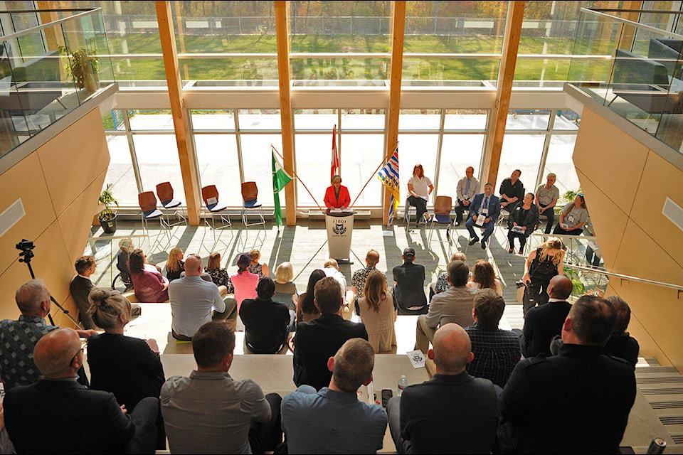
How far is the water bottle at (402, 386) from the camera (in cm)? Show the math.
Edge pixels: (400, 376), (401, 394)
Real size ~ 14.5 cm
Apparent size = sqrt((401 - 400)**2 + (394 - 376)**2) = 18 px
Focal length ~ 490 px
Depth = focal length * real size / apparent size = 490 * 14.5 / 18 = 394.7 cm
